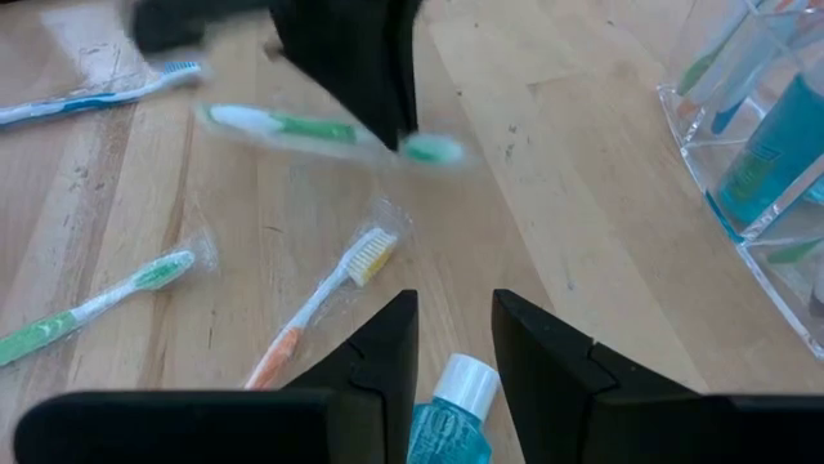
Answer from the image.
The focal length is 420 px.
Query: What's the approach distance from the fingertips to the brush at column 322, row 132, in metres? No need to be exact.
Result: 0.19 m.
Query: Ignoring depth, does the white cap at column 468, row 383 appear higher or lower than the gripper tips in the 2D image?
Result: Lower.
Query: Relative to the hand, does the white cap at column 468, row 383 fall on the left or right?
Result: Right.
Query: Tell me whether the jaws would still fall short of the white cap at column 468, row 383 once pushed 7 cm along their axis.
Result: No.
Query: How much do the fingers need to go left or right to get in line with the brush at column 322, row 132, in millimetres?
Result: Left 72 mm.
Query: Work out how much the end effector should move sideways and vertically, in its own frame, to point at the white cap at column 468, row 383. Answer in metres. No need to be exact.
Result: Right 0.01 m, then down 0.05 m.
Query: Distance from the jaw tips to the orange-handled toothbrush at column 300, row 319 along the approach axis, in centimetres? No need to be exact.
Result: 8 cm.
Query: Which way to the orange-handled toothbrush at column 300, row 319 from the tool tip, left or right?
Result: Left.
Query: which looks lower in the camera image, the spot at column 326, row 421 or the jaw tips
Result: The spot at column 326, row 421.
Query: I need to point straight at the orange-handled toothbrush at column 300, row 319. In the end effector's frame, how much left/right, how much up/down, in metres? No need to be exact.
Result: Left 0.07 m, then down 0.05 m.
